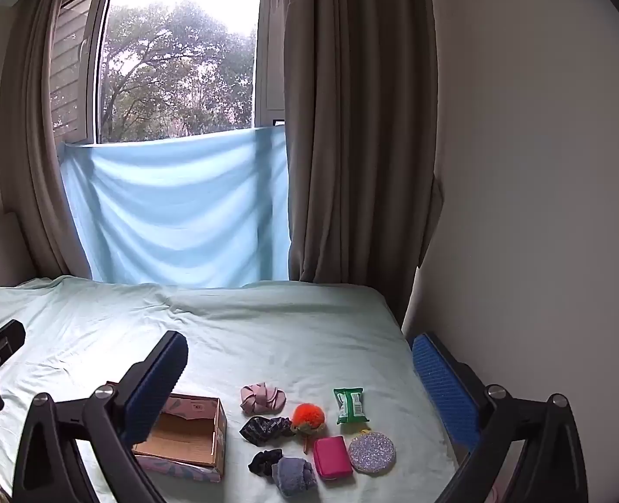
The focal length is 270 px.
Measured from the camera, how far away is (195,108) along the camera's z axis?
0.953 metres

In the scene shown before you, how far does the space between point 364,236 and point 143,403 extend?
99.1 centimetres

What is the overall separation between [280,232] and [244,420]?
809 millimetres

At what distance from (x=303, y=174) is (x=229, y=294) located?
483 mm

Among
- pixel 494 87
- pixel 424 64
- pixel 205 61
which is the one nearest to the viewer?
pixel 494 87

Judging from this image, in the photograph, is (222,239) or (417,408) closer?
(417,408)

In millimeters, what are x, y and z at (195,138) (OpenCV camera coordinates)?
(-468, -475, 968)

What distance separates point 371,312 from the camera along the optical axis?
0.871 metres

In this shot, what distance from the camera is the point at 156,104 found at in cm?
91.4

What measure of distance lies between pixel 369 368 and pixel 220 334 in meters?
0.465

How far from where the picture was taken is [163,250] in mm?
1148

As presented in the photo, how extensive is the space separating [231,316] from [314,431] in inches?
19.33

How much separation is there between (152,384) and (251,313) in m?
0.818

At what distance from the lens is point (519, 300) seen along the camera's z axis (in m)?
0.490

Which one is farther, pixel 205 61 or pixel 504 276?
pixel 205 61

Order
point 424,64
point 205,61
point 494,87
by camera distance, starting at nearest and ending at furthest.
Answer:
1. point 494,87
2. point 424,64
3. point 205,61

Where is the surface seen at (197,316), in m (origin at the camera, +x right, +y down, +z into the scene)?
(-0.383, 0.221, 0.841)

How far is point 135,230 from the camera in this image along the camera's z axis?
1.090m

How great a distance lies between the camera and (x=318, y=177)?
0.851 metres

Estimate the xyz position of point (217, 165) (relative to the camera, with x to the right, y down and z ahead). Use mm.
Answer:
(-378, -358, 1026)

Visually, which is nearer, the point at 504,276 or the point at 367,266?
the point at 504,276

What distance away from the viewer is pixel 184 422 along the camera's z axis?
0.489 meters

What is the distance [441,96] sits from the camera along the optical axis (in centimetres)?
75.5
